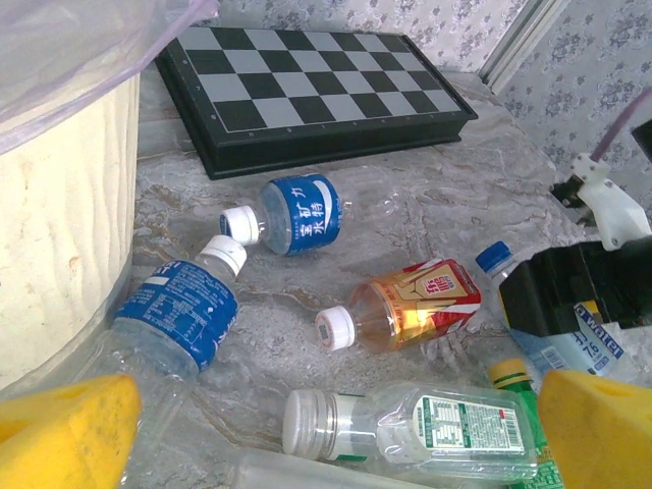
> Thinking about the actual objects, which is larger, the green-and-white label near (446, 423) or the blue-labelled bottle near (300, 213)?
The blue-labelled bottle
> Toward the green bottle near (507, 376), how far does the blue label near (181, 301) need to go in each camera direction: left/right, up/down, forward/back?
Right 22.7 cm, down 7.1 cm, forward 8.2 cm
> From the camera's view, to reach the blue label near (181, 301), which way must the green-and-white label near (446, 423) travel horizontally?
Left
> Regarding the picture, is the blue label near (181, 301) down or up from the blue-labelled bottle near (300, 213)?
Down
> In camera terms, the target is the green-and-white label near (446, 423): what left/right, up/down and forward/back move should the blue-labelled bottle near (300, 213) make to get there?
Right 9.6 cm, down 13.5 cm, back 5.7 cm
